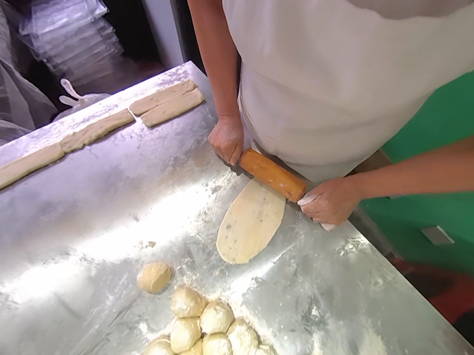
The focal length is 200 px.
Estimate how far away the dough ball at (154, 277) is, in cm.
40.7
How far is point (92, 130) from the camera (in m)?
0.561
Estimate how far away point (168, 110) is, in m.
0.597
